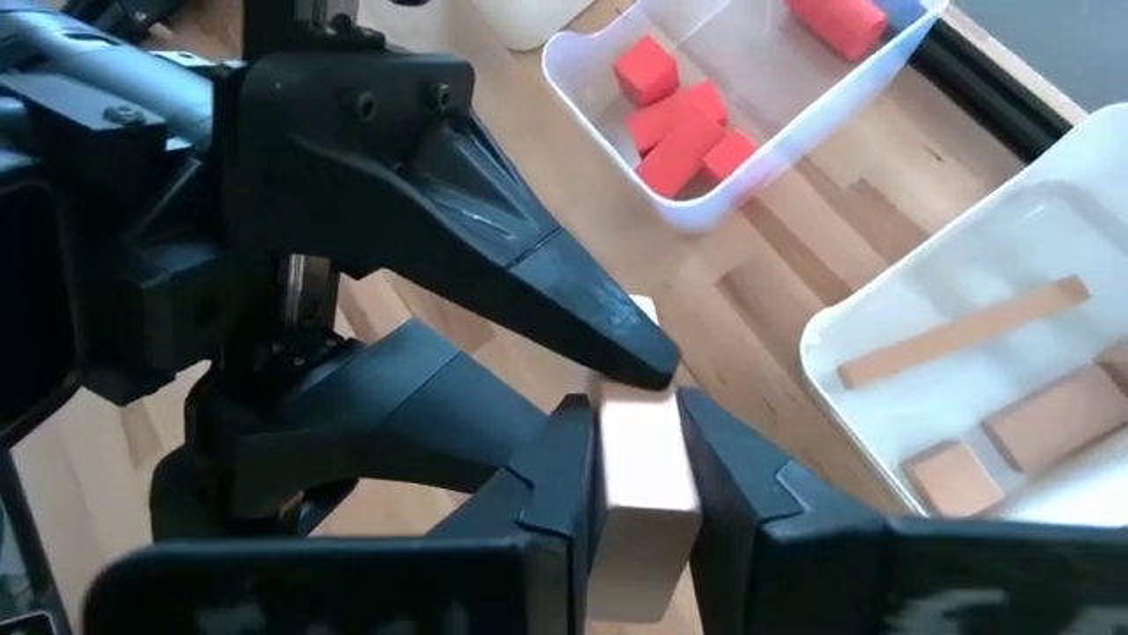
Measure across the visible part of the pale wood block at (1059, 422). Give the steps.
Physical span ~ 3.4 cm
Opposite edges: (1043, 390), (1074, 450)
Span in pixels = sqrt((1074 - 1043)**2 + (450 - 390)**2) = 68 px
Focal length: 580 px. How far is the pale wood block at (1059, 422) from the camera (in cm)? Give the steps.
Distance from the camera = focal length * physical span / span in pixels = 580 * 3.4 / 68 = 29.0 cm
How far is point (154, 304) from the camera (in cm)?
10.1
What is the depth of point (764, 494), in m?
0.067
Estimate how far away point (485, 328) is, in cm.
39.7
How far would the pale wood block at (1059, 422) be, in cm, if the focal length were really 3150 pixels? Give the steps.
Distance from the camera = focal length * physical span / span in pixels = 3150 * 3.4 / 68 = 157.5 cm
